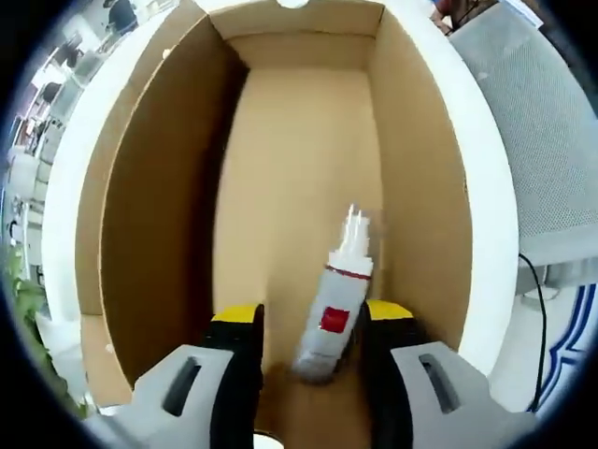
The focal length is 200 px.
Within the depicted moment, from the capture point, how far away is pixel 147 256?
0.277ft

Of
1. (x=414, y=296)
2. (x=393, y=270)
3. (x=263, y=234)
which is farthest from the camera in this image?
(x=263, y=234)

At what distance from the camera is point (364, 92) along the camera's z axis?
15.7 cm

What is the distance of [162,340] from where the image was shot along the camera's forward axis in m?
0.08

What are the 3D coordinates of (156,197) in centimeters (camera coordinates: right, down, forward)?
(-9.0, -1.1, 9.3)

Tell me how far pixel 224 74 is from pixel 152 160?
4.67 inches

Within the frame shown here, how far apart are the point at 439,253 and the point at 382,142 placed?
100 mm

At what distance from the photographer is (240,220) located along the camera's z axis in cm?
14.1

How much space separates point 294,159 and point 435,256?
0.384ft

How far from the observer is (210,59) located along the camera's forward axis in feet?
0.38

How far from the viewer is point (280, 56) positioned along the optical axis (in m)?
0.15

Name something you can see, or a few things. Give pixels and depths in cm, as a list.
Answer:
- open shoe box [299, 140]: 15.0 cm
- small white bottle [334, 313]: 9.7 cm

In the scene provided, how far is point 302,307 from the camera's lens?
13.1 centimetres

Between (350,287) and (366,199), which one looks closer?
(350,287)

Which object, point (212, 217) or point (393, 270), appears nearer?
point (393, 270)

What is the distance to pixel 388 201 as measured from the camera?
132mm

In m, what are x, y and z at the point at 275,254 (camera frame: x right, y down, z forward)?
(-0.023, 0.027, 0.137)

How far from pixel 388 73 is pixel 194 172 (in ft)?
0.54
